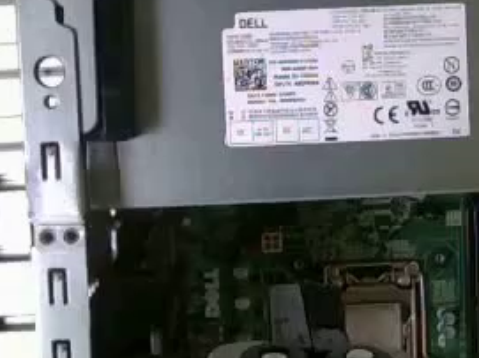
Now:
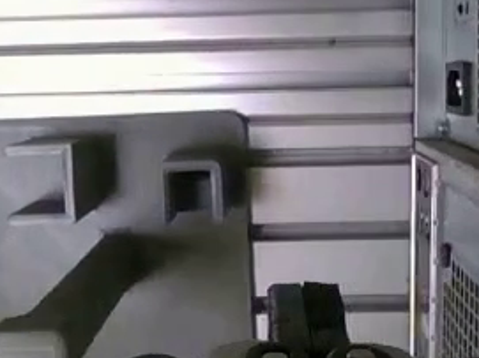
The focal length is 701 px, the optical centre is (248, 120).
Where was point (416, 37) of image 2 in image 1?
hidden
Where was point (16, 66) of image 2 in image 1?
out of view
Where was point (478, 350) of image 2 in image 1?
out of view
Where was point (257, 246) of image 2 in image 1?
out of view
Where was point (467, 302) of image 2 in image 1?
hidden
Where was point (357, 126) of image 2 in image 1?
hidden
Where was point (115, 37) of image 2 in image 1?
out of view
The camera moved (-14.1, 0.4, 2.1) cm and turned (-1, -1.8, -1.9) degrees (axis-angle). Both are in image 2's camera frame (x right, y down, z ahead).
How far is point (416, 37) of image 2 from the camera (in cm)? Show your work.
Match in image 1: hidden, so can't triangulate
Depth by eye ≈ 34.7 cm
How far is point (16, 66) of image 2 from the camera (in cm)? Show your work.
Match in image 1: out of view, so can't triangulate
Depth by eye ≈ 36.4 cm
